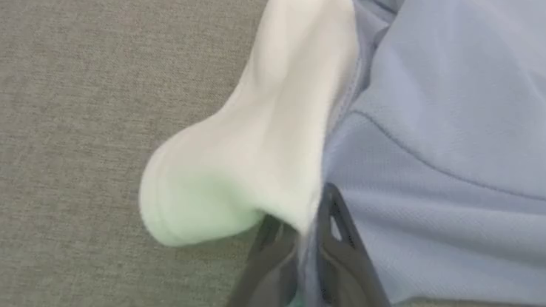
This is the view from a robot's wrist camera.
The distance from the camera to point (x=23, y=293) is 0.129 metres.
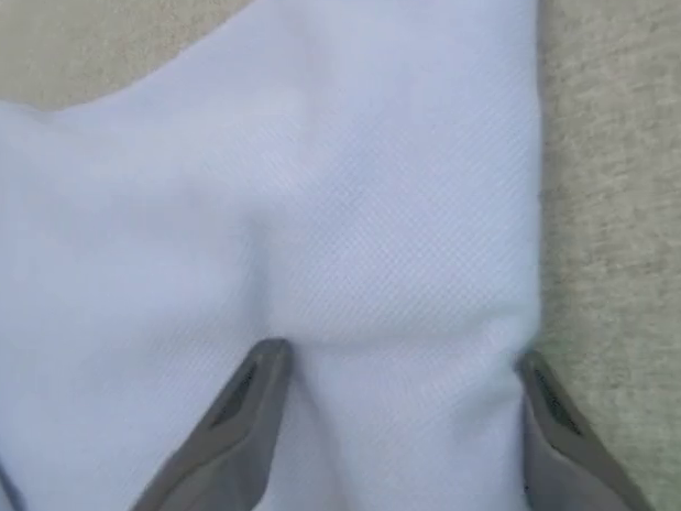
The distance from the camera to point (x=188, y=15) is 0.174 metres.
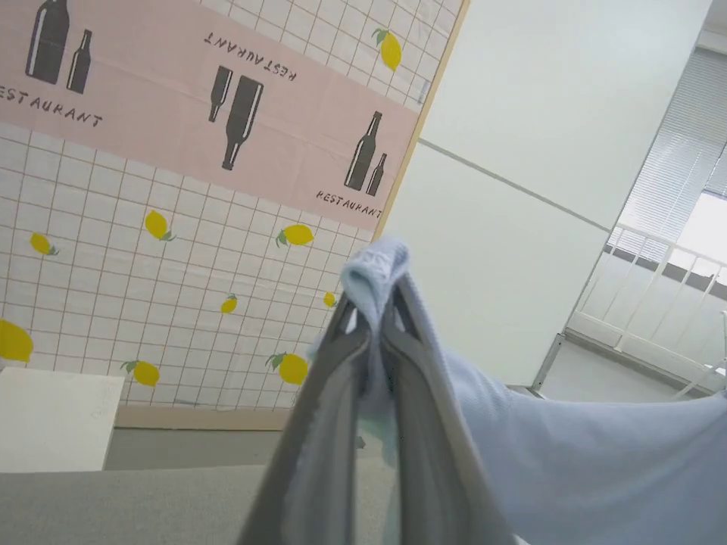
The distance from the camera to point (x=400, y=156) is 0.892 metres.
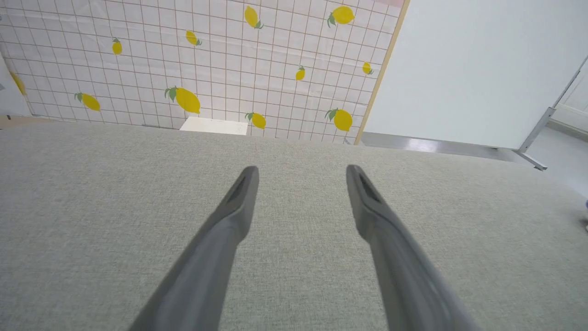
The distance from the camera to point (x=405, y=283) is 0.060 metres.
